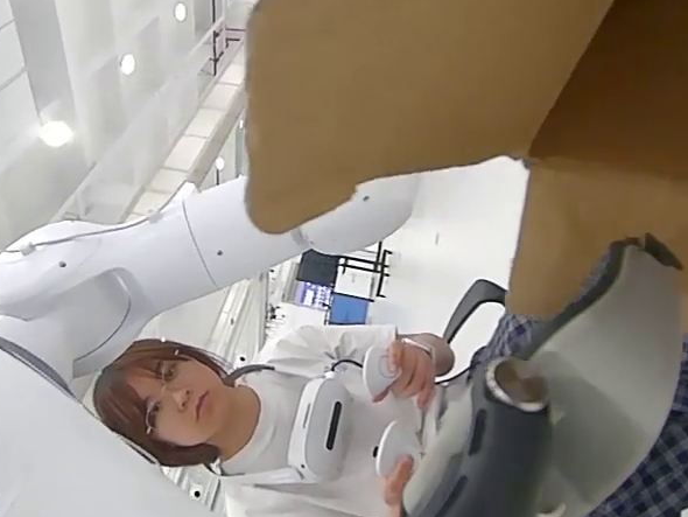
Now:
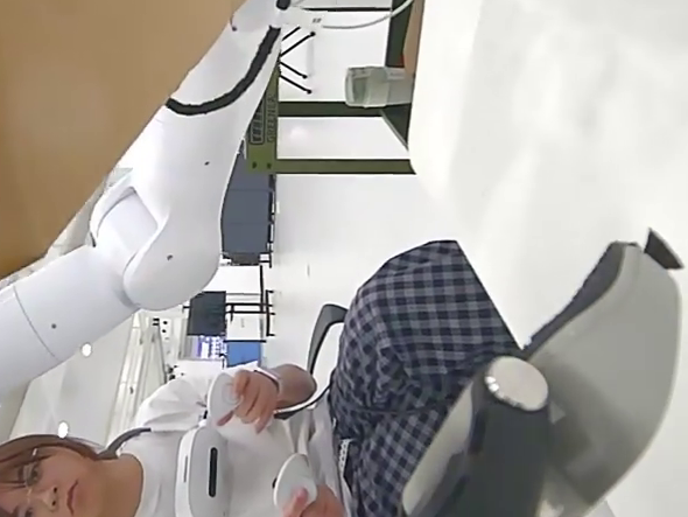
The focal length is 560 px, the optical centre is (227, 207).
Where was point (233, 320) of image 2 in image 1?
[345, 273]
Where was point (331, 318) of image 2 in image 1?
[485, 295]
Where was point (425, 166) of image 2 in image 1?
hidden
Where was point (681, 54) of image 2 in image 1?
out of view
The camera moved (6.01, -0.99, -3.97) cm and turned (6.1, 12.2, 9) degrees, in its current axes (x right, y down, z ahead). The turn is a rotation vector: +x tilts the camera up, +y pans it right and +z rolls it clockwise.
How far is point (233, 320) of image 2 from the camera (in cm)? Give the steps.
Match in image 1: (345, 273)
Lens distortion: small
Without the rotation = (345, 273) rotated by (-6.1, -12.2, -9) degrees = (239, 322)
Parallax in x = 239 - 233 = 6 px, too small to triangulate
Depth ~ 487.6 cm
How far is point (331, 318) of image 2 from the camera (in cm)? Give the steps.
Match in image 1: (485, 295)
Lens distortion: small
Without the rotation = (485, 295) rotated by (-6.1, -12.2, -9) degrees = (369, 318)
Parallax in x = 369 - 331 = 38 px
Pixels from centre = 369 - 227 = 142 px
Depth = (focal length * move right - pixels from centre * move ahead) / parallax = (560 * 6.01 - 142 * (-3.97)) / 38 = (3365.6 - (-563.74)) / 38 = 3929.34 / 38 = 103.4 cm
